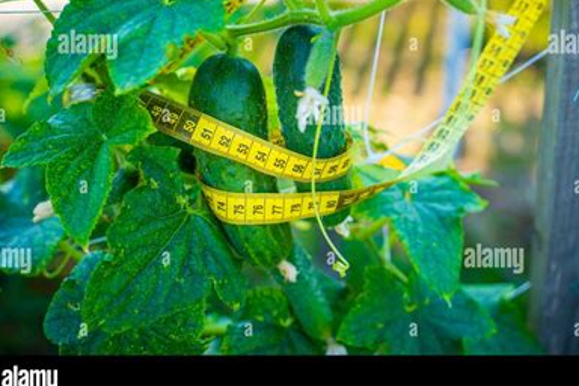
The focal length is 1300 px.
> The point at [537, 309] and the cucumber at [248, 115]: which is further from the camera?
point at [537, 309]
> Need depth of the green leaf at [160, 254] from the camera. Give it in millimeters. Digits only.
697
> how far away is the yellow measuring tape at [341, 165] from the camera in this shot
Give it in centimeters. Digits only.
72.3
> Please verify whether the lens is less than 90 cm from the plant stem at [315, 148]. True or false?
True
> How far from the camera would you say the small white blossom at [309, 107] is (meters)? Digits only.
0.655
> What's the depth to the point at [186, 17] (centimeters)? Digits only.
63.8
